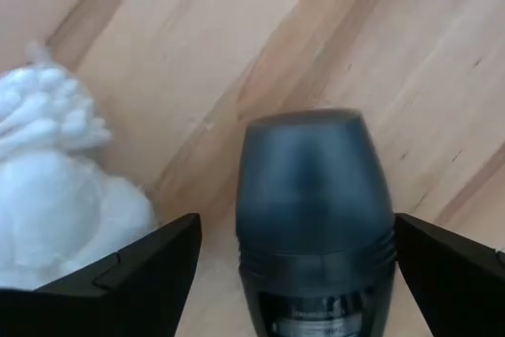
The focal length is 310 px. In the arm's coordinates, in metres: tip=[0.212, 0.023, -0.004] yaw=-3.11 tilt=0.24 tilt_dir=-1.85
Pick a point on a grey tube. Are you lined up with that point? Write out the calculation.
Grey tube: pixel (313, 226)
Where the gripper would land: (299, 230)
Offset right in the picture ~ -0.001 m
Offset up in the picture ~ 0.010 m
Picture right, in the arm's axes = (cos(yaw), sin(yaw)) = (cos(-3.11), sin(-3.11)) = (-1.000, -0.032)
Picture up, in the arm's axes = (-sin(yaw), cos(yaw)) = (0.032, -1.000)
Move = offset right * picture right + offset up * picture up = -0.001 * (-1.000, -0.032) + 0.010 * (0.032, -1.000) = (0.001, -0.010) m
Target = tip + move = (0.212, 0.023) + (0.001, -0.010) = (0.213, 0.013) m
Length of the move = sqrt(0.001**2 + (-0.010)**2) = 0.010 m
Lined up (within 0.02 m)? 0.010 < 0.02, so yes
